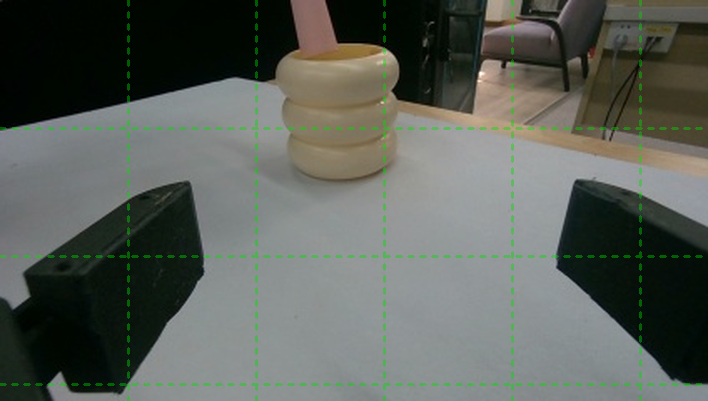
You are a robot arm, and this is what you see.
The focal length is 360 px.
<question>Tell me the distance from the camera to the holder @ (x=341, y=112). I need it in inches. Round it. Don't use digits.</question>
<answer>Eleven inches.</answer>
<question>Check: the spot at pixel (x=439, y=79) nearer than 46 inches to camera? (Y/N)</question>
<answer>N.</answer>
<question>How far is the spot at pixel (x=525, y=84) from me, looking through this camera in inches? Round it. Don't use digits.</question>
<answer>One hundred twenty-two inches.</answer>
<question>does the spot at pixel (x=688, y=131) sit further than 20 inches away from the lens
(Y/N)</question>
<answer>Y.</answer>
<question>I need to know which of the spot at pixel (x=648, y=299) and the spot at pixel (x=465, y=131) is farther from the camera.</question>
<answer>The spot at pixel (x=465, y=131).</answer>
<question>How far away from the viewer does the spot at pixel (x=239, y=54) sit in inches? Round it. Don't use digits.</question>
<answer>Thirty-eight inches.</answer>
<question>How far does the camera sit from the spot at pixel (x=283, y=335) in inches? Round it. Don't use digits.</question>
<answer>Seven inches.</answer>
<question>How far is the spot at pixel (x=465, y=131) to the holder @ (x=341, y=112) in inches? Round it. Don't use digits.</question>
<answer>Seven inches.</answer>
